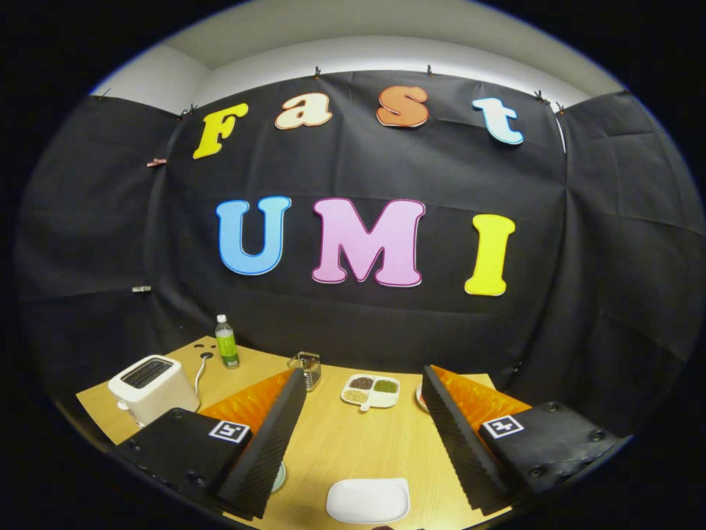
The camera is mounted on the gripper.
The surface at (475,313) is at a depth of 72.8 cm.
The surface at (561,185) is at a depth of 62.6 cm.
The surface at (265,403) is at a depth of 9.7 cm.
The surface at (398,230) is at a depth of 74.4 cm.
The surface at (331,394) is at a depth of 59.6 cm.
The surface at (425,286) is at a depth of 74.8 cm.
